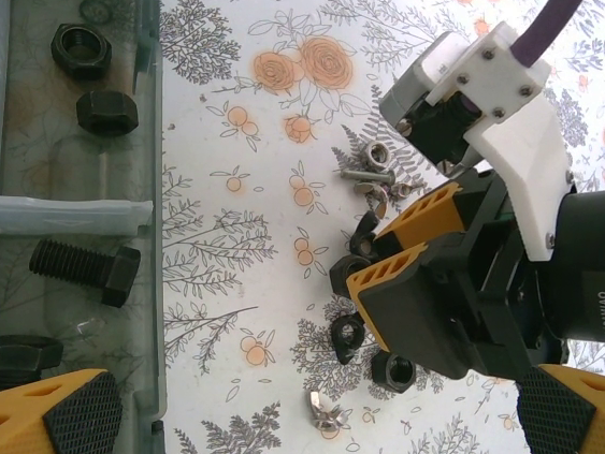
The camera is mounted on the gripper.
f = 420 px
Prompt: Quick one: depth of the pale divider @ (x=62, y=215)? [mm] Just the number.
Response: 161

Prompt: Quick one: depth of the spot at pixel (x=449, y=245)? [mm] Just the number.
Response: 159

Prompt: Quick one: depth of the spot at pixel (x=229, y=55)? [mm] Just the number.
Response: 257

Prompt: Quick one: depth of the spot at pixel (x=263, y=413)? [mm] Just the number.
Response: 219

